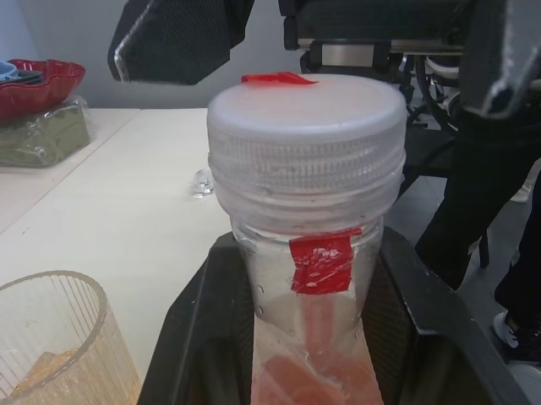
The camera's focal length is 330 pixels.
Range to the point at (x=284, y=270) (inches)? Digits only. 2.5
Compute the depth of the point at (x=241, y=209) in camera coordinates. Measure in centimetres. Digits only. 6.0
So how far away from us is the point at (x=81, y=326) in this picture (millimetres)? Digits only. 180
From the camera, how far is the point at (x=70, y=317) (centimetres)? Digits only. 17.7
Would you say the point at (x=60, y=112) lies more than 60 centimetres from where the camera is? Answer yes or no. No.
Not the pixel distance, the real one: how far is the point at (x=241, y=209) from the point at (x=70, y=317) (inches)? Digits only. 6.6
